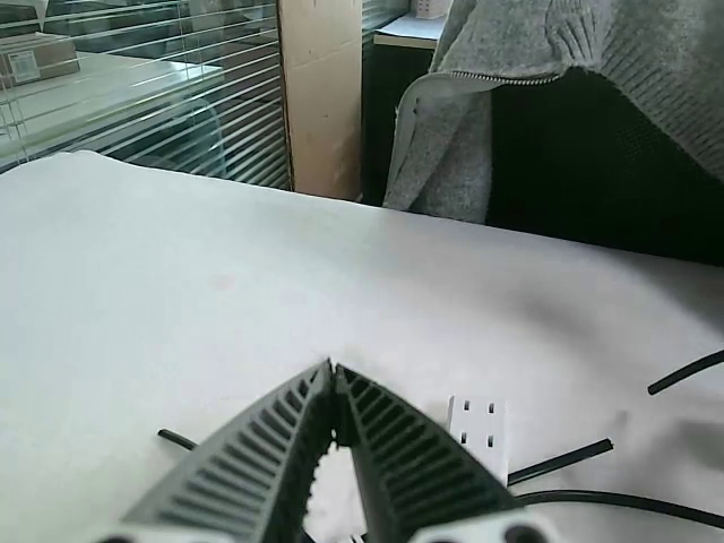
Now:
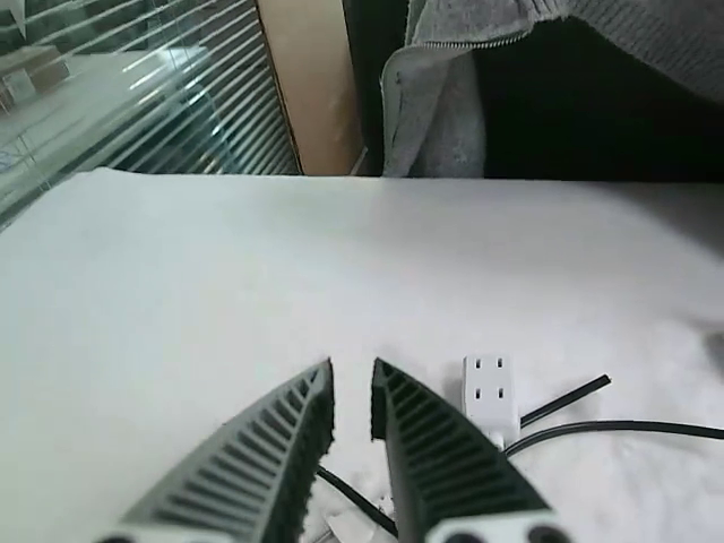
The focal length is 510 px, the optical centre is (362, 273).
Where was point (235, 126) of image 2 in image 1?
[236, 146]
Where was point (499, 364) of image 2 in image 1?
[490, 410]
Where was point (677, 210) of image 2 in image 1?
[680, 287]
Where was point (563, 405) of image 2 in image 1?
[558, 467]
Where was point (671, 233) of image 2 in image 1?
[674, 307]
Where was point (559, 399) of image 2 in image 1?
[554, 459]
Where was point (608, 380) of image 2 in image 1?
[609, 446]
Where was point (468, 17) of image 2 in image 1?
[500, 54]
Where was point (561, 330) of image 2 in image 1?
[558, 387]
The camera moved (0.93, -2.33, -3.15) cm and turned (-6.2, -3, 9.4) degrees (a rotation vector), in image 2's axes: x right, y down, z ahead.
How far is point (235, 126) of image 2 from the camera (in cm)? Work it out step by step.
Match in image 1: (236, 146)
Lens distortion: small
Corrected for the turn = (236, 146) rotated by (6.2, 3, -9.4) degrees = (237, 109)
Parallax in y = 109 - 126 = -17 px
Pixels from centre = 109 - 273 = -164 px
Depth = (focal length * move down - pixels from centre * move ahead) / parallax = (510 * (-2.33) - (-164) * (-3.15)) / (-17) = (-1188.3 - 516.6) / (-17) = -1704.9 / (-17) = 100.3 cm
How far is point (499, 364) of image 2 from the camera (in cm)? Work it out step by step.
Match in image 1: (490, 410)
Lens distortion: small
Corrected for the turn = (490, 410) rotated by (6.2, 3, -9.4) degrees = (532, 330)
Parallax in y = 330 - 364 = -34 px
Pixels from centre = 330 - 273 = 57 px
Depth = (focal length * move down - pixels from centre * move ahead) / parallax = (510 * (-2.33) - 57 * (-3.15)) / (-34) = (-1188.3 - (-179.55)) / (-34) = -1008.75 / (-34) = 29.7 cm
